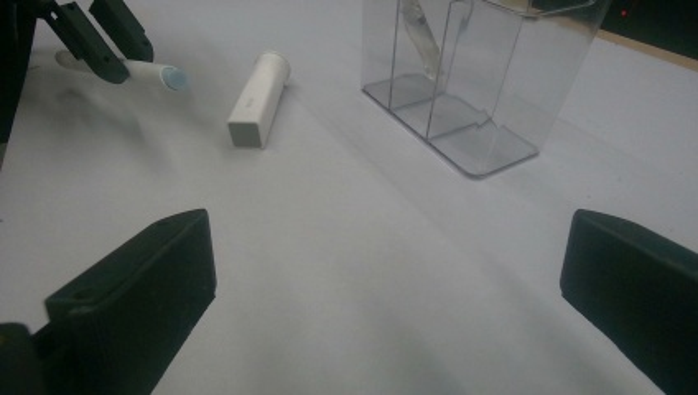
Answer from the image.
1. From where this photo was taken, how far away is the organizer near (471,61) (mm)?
About 169mm.
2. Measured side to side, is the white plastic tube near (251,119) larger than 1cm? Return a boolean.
True
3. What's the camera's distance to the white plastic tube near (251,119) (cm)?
About 20.3cm.
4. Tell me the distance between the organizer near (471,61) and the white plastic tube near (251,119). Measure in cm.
About 12.0cm.
